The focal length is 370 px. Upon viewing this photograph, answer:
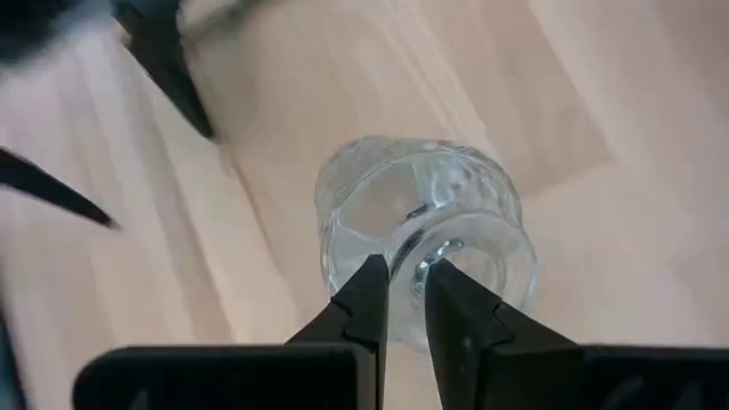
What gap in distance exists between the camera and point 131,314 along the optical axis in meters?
0.27

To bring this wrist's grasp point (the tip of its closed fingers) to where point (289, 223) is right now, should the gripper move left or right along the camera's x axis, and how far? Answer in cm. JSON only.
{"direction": "left", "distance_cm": 5.8}

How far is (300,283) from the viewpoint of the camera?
226 mm

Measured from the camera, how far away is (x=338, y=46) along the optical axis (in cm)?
22.4

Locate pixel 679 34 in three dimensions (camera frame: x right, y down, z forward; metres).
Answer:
(0.146, -0.081, 0.170)

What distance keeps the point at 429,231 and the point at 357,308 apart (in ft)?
0.22

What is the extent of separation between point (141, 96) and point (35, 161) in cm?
12.3

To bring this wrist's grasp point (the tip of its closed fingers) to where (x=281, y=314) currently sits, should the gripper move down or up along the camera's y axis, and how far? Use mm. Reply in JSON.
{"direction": "down", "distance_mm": 48}

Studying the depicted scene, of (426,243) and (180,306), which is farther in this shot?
(180,306)

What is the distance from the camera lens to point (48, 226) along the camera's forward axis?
298 mm

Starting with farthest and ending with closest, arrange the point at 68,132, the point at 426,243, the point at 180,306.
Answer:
1. the point at 68,132
2. the point at 180,306
3. the point at 426,243

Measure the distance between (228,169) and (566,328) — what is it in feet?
0.72

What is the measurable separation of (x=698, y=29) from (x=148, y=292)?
353 millimetres

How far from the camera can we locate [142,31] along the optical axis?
0.19m

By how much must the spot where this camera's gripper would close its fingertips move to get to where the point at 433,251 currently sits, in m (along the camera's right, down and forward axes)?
(0.014, -0.003, 0.024)

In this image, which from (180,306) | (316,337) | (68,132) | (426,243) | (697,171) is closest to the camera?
(316,337)

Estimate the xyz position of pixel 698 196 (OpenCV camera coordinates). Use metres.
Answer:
(0.151, -0.005, 0.166)

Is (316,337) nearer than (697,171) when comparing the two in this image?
Yes

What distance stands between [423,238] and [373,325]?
71 mm

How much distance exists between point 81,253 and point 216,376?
1.068ft

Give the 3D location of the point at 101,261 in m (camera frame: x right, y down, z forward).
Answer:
(-0.201, 0.041, 0.278)

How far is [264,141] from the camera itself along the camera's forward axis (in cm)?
23.7

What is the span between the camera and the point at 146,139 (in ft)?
0.88

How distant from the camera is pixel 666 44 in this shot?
17.2 cm

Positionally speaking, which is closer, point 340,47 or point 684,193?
point 684,193

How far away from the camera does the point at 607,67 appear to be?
17.9cm

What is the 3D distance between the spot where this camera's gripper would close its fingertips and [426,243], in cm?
2.6
